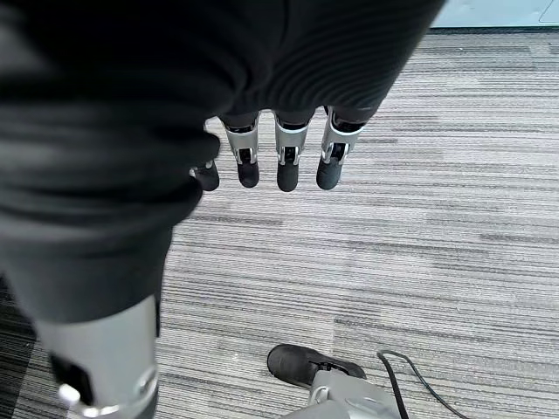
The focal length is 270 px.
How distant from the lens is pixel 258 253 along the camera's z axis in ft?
1.99

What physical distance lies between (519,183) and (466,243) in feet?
0.56

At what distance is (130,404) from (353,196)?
1.942ft

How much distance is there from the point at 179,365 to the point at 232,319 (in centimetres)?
14.0

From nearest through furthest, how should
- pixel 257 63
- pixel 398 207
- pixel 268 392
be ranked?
pixel 257 63 < pixel 268 392 < pixel 398 207

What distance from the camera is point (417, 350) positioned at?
1.633 ft

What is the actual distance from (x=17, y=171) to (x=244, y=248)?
578mm

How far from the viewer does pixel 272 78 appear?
7.6 cm

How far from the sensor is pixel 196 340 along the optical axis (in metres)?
0.57

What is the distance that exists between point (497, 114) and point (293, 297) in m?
0.61

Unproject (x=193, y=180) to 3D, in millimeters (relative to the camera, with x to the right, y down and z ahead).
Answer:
(-18, -11, 67)

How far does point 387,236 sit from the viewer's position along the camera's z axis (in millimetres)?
570

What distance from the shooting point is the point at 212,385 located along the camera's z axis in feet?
1.77

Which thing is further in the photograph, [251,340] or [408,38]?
[251,340]

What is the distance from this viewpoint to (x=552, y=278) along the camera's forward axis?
19.55 inches

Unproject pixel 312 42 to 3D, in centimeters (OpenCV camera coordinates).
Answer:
(1.1, -4.2, 6.4)

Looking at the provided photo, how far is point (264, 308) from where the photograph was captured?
567 mm

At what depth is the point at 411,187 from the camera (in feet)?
1.95

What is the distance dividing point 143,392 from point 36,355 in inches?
29.20

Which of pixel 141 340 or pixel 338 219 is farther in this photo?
pixel 338 219

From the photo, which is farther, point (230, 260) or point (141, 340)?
point (230, 260)

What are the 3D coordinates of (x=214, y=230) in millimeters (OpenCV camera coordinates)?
(-122, 15, 645)

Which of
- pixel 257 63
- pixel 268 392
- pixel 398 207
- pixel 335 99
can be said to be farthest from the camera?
pixel 398 207
